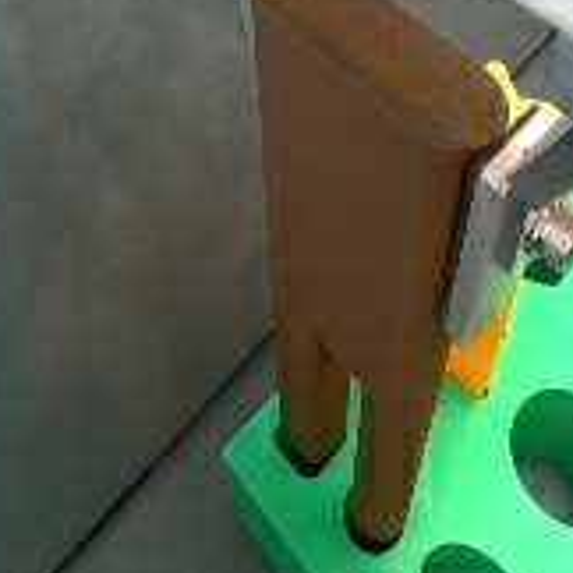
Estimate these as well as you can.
The camera sees pixel [143, 288] at a depth of 296 millimetres.
Relative to the camera, pixel [210, 196] sits at a depth of 317 millimetres.
The estimated distance from pixel [210, 196] to pixel [468, 281] is 213 millimetres.
Taking depth into account, pixel [143, 288] and pixel [5, 443] are 83 millimetres apart.
Weighing pixel [468, 281] against pixel [107, 33] for camera distance, the nearer is pixel [468, 281].
